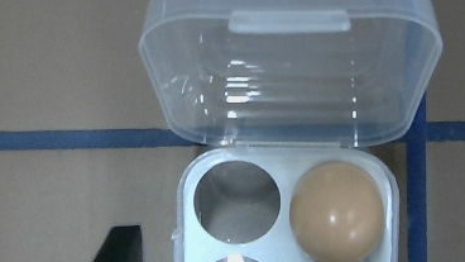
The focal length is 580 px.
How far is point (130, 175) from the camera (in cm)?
30.7
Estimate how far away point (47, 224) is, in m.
0.311
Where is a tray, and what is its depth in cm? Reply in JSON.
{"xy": [288, 251], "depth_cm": 27.4}
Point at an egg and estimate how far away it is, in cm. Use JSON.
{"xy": [334, 213], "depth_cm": 24.5}
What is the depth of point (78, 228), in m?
0.311
